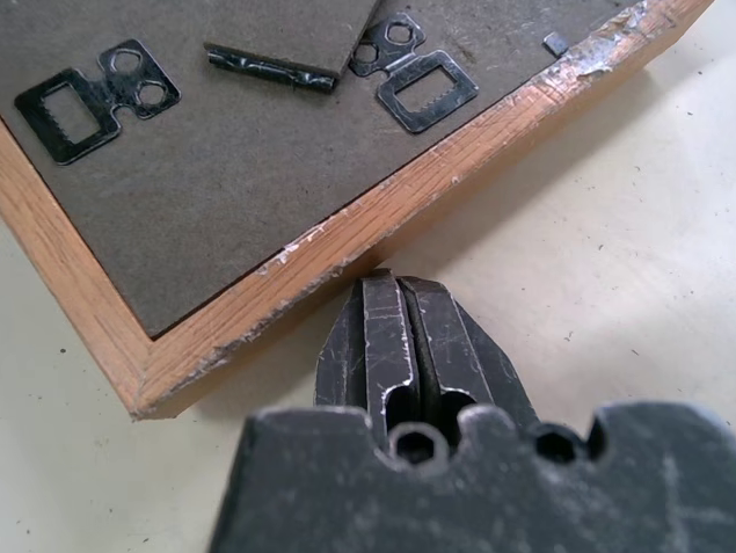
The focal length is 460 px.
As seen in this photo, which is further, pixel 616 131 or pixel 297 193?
pixel 616 131

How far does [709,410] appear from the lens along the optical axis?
0.105 meters

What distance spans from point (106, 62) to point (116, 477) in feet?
0.307

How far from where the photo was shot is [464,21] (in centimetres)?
10.6

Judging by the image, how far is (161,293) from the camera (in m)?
0.085

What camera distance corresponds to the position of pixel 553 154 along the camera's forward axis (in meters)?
0.126

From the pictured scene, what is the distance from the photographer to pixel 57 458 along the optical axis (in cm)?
10.3

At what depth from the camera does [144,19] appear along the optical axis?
106mm

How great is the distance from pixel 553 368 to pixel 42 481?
119 millimetres

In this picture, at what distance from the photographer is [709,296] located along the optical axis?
4.50 inches

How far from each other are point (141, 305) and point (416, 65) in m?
0.076

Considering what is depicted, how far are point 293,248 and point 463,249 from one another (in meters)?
0.048

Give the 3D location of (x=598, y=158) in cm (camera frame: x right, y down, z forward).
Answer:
(6.3, -3.2, 12.6)

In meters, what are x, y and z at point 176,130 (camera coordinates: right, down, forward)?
(-0.040, -0.031, 0.096)

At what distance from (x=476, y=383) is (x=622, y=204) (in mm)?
84

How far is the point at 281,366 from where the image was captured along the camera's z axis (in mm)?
102

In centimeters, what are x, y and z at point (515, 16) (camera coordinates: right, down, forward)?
(3.5, -6.1, 10.7)

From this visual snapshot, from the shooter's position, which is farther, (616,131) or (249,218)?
(616,131)

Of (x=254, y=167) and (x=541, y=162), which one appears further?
(x=541, y=162)

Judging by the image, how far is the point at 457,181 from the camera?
9.3 cm

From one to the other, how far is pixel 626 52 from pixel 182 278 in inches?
4.19
